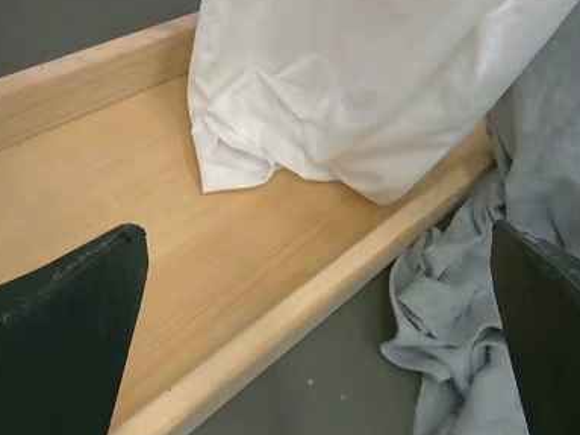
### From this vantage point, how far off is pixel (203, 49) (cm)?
41.0 centimetres.

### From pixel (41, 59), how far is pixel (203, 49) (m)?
0.137 metres.

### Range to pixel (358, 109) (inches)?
15.0 inches.

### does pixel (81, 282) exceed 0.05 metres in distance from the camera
Yes.

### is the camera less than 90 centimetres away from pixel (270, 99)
Yes.

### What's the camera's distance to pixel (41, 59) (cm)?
45.1 centimetres.

